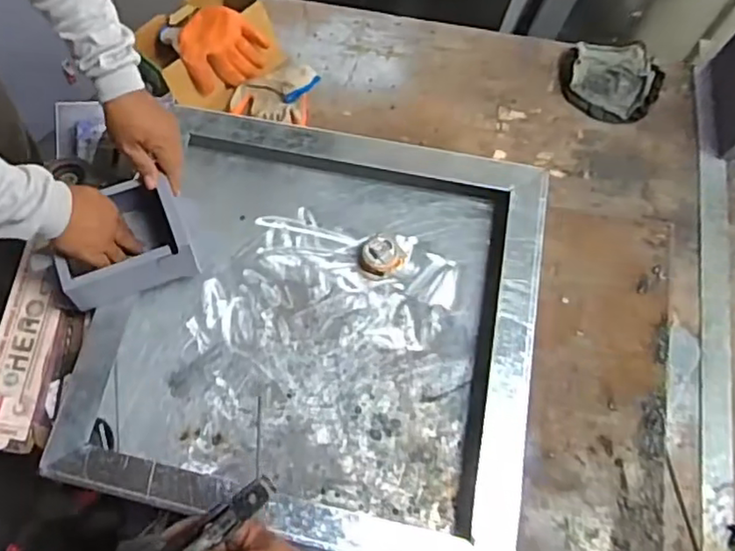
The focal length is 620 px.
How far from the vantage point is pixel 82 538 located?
1.22 m

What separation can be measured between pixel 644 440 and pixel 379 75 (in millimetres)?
716

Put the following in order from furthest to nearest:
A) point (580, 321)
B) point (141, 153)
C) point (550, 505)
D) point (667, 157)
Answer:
1. point (667, 157)
2. point (580, 321)
3. point (550, 505)
4. point (141, 153)

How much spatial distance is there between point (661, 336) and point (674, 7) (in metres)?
1.20

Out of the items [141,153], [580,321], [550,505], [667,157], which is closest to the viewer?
[141,153]

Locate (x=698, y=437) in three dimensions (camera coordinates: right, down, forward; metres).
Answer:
(0.438, 0.221, 0.953)

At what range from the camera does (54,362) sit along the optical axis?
86.5 centimetres

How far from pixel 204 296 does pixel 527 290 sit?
0.46m

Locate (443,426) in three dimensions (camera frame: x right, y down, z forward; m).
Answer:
(0.098, 0.212, 0.907)

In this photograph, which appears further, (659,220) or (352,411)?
(659,220)

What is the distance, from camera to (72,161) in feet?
3.16

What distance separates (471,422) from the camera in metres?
0.90

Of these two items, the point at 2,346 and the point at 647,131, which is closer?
the point at 2,346

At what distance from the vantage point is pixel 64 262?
77.9 centimetres

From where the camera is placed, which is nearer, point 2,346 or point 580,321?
point 2,346

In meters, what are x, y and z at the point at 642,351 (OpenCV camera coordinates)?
(0.373, 0.107, 0.965)

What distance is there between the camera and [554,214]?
1.02 meters

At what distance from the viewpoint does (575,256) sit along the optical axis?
1.01 meters

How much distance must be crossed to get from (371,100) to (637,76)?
461 millimetres

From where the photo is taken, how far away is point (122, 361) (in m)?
0.89

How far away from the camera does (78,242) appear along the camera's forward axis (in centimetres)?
76.2

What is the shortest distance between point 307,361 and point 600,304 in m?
0.43

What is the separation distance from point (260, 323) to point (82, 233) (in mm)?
292
